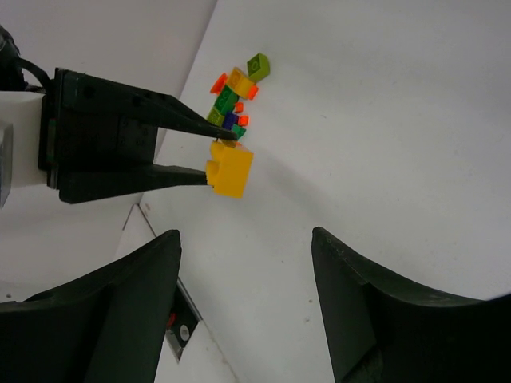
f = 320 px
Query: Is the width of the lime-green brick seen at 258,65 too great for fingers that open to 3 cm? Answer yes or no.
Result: yes
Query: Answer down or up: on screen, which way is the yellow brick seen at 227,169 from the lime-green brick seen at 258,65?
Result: down
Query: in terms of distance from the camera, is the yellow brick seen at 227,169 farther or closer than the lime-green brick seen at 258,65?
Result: closer
